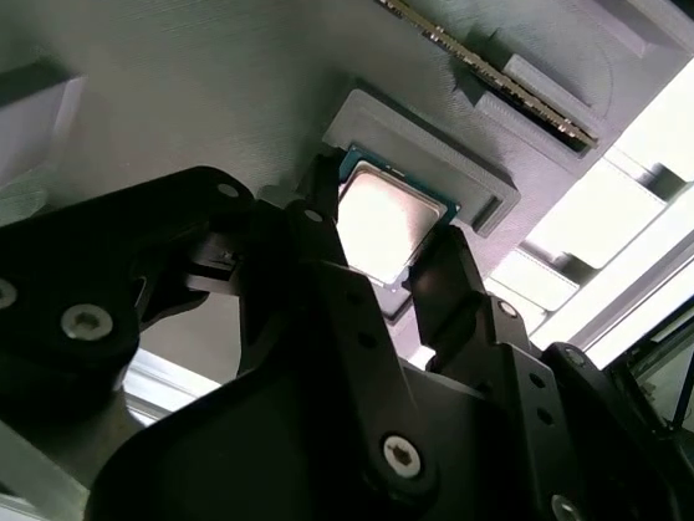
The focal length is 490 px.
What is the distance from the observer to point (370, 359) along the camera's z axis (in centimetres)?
7.7

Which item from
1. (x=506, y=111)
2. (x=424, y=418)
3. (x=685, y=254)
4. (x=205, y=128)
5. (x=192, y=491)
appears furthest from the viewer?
(x=685, y=254)

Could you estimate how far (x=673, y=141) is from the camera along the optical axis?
5.90 inches

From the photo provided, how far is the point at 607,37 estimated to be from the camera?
12.9 centimetres

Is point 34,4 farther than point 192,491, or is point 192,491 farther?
point 34,4

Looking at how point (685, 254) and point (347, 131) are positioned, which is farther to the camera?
point (685, 254)

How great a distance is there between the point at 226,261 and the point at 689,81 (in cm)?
14.0

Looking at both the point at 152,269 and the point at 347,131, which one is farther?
the point at 347,131

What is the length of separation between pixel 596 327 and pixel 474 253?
0.066m

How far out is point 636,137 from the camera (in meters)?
0.150

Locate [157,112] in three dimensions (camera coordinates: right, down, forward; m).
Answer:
(-0.057, -0.044, 0.145)

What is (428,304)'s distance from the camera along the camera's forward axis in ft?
0.469

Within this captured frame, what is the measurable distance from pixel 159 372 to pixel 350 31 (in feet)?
0.529

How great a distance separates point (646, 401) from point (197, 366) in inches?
43.81

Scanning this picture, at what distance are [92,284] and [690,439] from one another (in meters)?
1.590

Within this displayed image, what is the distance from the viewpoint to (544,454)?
0.245 ft

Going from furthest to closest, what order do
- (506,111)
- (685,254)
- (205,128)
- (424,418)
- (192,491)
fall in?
(685,254) → (205,128) → (506,111) → (424,418) → (192,491)

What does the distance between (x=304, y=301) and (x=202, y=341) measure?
0.387 feet

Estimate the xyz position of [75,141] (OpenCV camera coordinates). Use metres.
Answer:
(-0.085, -0.037, 0.151)

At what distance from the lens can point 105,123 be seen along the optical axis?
0.484 ft

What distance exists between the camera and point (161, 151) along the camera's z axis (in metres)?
0.152

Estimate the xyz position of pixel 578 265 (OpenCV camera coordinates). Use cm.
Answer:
(8.4, 0.2, 17.7)

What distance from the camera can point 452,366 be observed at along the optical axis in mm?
114
